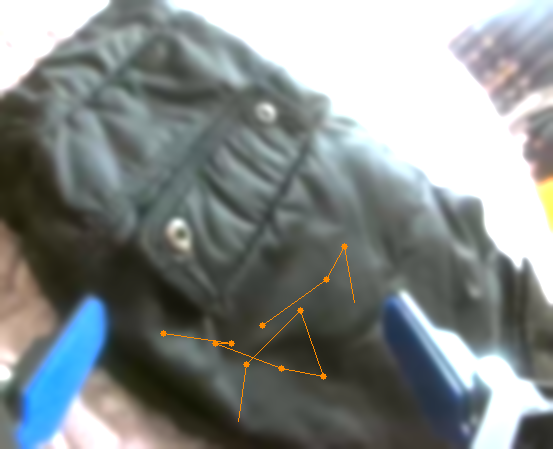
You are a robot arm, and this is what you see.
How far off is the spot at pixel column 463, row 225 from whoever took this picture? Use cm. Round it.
The depth is 26 cm.

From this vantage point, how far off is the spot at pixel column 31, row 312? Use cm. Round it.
Looks like 11 cm.

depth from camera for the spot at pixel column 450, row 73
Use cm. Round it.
104 cm.

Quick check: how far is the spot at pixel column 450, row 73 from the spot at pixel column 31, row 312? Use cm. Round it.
The distance is about 128 cm.

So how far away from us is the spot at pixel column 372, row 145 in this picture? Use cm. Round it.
I'd estimate 22 cm.

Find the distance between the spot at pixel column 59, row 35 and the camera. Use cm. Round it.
Somewhere near 16 cm.

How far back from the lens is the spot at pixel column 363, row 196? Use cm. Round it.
Looks like 20 cm.

